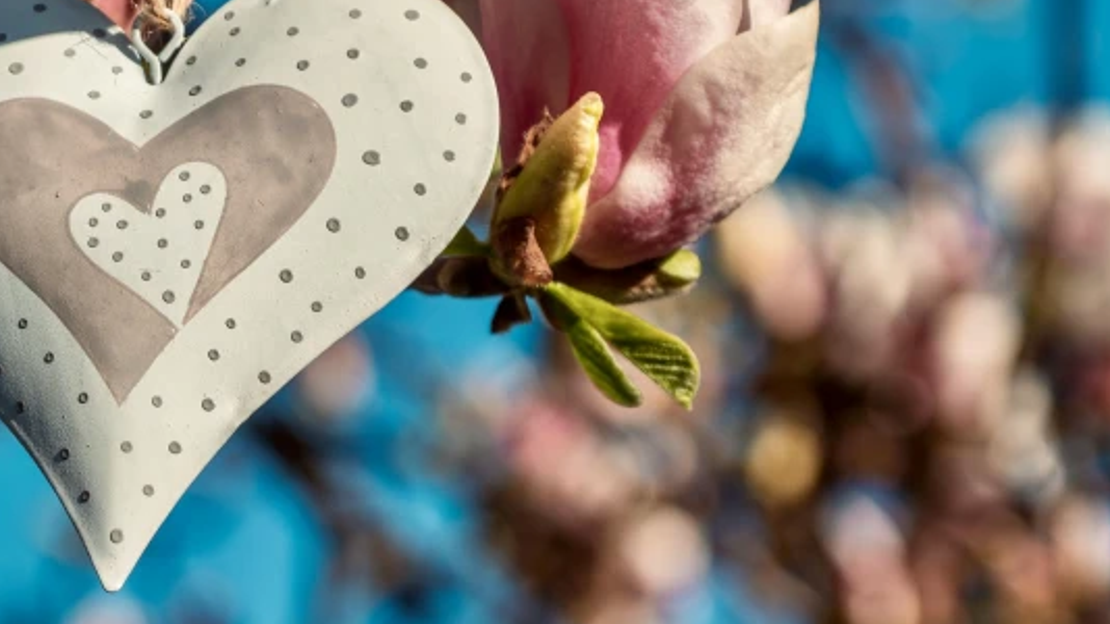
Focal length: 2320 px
If you stretched a string from the small heart shape at (111, 148) straight to the flower bud at (558, 179), how long would it be? Report lengths in cm. Digits only. 6.6
Give the depth of the small heart shape at (111, 148) relative to the camera. Report lengths in cm. Digits only. 34.0
Sanity check: how long is the flower bud at (558, 179) really? Report lengths in cm. Digits only. 2.4
